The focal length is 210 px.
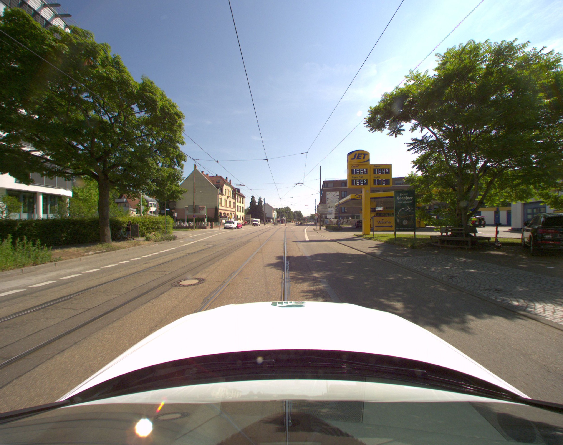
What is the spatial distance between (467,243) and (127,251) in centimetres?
1733

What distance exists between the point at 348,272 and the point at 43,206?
26.8 metres

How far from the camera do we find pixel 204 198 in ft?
189

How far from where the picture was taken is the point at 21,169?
8144 millimetres

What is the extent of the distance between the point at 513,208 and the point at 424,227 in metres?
9.08

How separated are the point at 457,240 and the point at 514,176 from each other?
4.12 meters

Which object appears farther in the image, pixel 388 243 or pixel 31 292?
pixel 388 243

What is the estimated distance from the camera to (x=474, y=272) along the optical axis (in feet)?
19.6

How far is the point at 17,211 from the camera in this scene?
48.6 feet

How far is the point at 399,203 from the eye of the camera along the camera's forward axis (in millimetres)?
13495

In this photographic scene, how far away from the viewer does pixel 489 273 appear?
5911 millimetres

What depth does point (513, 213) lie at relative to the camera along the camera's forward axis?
2441cm

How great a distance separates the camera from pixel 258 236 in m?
21.4

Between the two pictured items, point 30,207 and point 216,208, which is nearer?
point 30,207

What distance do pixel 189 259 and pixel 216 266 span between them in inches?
76.5

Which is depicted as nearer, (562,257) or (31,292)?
(31,292)

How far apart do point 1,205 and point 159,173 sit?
1089cm

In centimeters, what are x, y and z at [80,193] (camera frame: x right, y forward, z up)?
(-2379, 2450, 317)

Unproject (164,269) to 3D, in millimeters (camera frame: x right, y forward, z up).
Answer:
(-3826, 6683, -1508)

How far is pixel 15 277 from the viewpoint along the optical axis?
6.01 meters

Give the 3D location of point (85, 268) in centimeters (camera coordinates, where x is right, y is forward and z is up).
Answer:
(-669, 705, -155)

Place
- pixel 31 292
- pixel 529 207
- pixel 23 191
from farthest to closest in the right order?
pixel 529 207
pixel 23 191
pixel 31 292

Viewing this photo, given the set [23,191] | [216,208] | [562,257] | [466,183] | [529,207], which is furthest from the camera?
[216,208]
